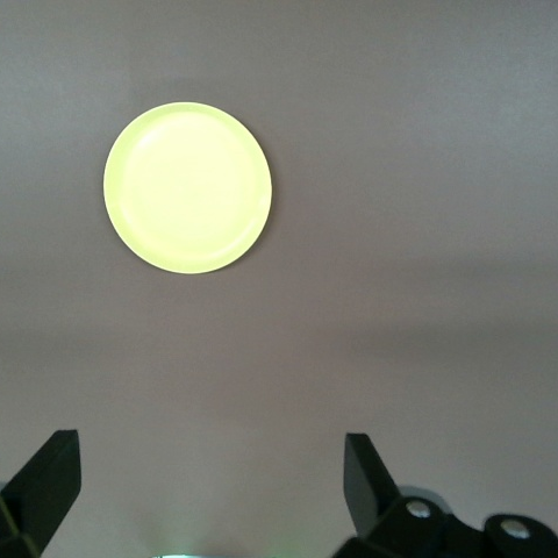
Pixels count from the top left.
<question>What planar nudge makes the fingers point straight at the yellow plate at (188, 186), in millimeters?</question>
<answer>Translate 51 mm to the left and 125 mm up.</answer>
<question>How far forward until the jaws are level with the yellow plate, in millimeters?</question>
<answer>Close to 355 mm.</answer>
